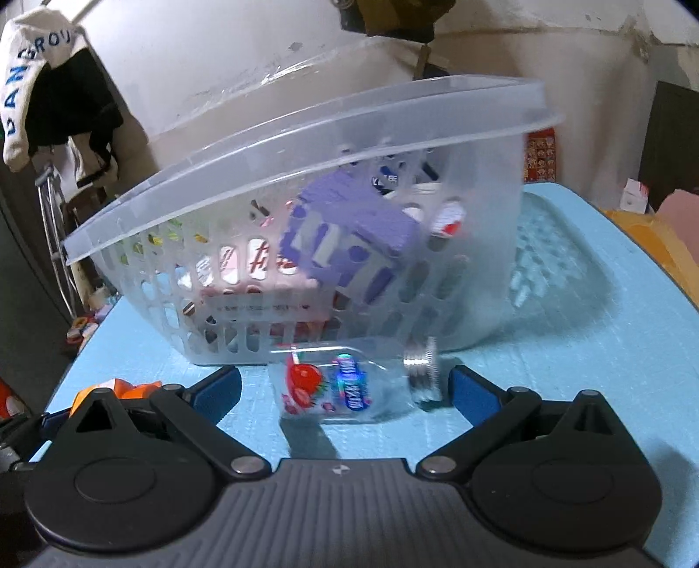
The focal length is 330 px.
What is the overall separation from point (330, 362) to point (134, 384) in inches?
7.66

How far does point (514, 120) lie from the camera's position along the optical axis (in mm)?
81

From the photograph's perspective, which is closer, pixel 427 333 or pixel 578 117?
pixel 427 333

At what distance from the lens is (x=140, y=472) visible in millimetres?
45

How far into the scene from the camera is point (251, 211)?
0.12 metres

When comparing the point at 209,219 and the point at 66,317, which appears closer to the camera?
the point at 209,219

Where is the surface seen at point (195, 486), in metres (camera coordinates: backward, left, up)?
(-0.046, 0.027, -0.034)

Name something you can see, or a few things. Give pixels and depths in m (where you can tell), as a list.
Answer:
- clear plastic bottle (350, 387)
- red box (541, 157): 0.759 m
- purple box (350, 226): 0.122 m
- clear basket (503, 109)

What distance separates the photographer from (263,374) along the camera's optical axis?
0.635 feet

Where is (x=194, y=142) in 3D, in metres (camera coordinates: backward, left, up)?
(-0.913, 0.500, 0.495)

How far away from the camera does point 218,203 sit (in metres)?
0.12

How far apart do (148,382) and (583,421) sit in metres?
0.28

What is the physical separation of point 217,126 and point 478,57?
80.5 centimetres

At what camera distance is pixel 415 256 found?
0.13 metres

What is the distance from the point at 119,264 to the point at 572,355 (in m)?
0.25

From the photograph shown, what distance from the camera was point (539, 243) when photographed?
0.21 m

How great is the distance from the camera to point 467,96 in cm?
8.1

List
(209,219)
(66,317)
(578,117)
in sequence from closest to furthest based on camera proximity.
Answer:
(209,219)
(578,117)
(66,317)
